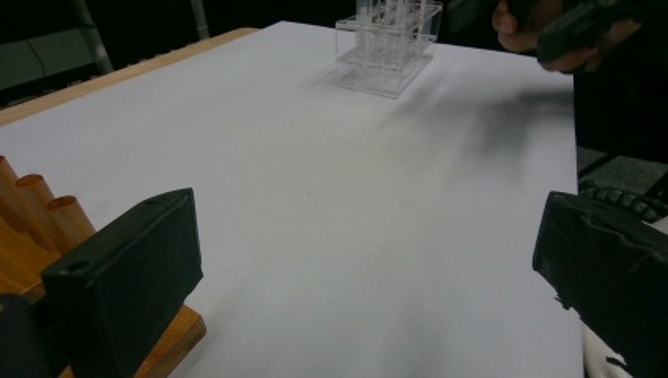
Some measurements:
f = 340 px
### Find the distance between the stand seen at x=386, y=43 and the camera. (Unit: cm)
37.1 centimetres

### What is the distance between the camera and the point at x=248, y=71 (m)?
0.454 metres

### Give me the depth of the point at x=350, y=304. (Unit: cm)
18.2 centimetres

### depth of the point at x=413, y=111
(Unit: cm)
36.6 centimetres

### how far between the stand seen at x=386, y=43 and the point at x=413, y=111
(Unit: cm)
8.0 centimetres

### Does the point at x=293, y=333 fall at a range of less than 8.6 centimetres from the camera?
nope

